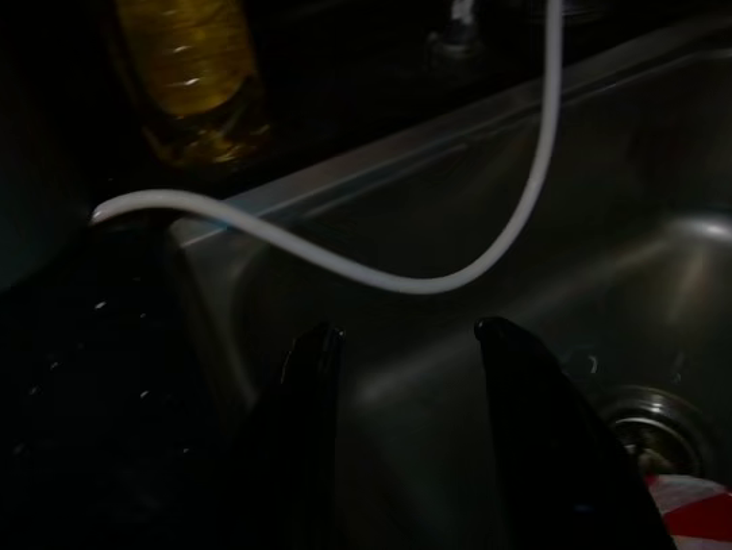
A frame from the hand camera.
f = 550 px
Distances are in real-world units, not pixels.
distance the spot at pixel x=727, y=231 to the spot at pixel x=439, y=93 ... 34 centimeters
depth reading for the spot at pixel x=708, y=108 ... 48 centimeters
the spot at pixel x=347, y=189–the spot at pixel x=451, y=395 distance ... 20 centimeters
more remote of the spot at pixel x=708, y=333 and the spot at pixel x=347, y=189 ... the spot at pixel x=708, y=333
the spot at pixel x=451, y=395 depth estimate ... 46 centimeters
